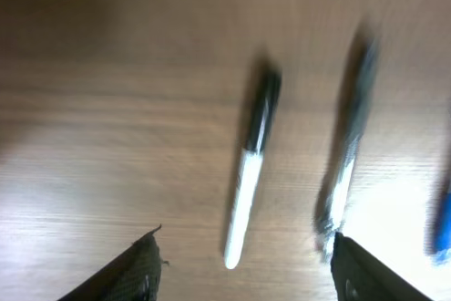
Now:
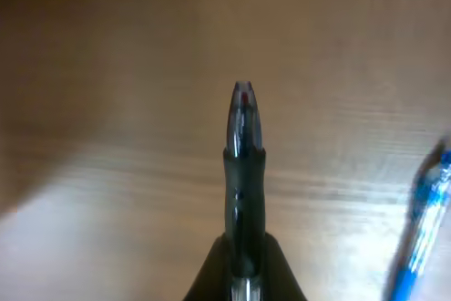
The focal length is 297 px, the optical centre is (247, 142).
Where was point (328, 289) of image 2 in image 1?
[364, 232]
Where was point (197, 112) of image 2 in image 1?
[192, 11]
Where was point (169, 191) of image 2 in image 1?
[163, 123]
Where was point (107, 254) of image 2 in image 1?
[90, 219]
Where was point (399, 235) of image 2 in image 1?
[444, 150]
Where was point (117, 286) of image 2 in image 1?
[105, 262]
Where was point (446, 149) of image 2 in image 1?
out of view
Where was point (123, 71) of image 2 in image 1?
out of view
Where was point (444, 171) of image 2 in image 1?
out of view
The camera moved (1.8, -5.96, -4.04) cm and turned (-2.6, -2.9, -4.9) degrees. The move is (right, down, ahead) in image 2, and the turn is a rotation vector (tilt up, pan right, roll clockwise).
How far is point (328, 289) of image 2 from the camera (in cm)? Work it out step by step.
Same point in image 1: (364, 232)
Lens distortion: small
With the camera's turn undone = (364, 232) rotated by (2.6, 2.9, 4.9) degrees = (372, 230)
Shift in y = 230 - 289 = -59 px
Pixels from centre = 230 - 142 = 88 px
Depth = (focal length · move down - pixels from centre · move ahead) / shift = (297 · (-5.96) - 88 · (-4.04)) / (-59) = (-1770.12 - (-355.52)) / (-59) = -1414.6 / (-59) = 24.0 cm
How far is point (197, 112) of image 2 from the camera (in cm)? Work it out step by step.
Same point in image 1: (192, 11)
Lens distortion: small
With the camera's turn undone = (192, 11) rotated by (2.6, 2.9, 4.9) degrees = (218, -8)
Shift in y = -8 - 112 = -120 px
Pixels from centre = -8 - 142 = -150 px
Depth = (focal length · move down - pixels from centre · move ahead) / shift = (297 · (-5.96) - (-150) · (-4.04)) / (-120) = (-1770.12 - 606) / (-120) = -2376.12 / (-120) = 19.8 cm
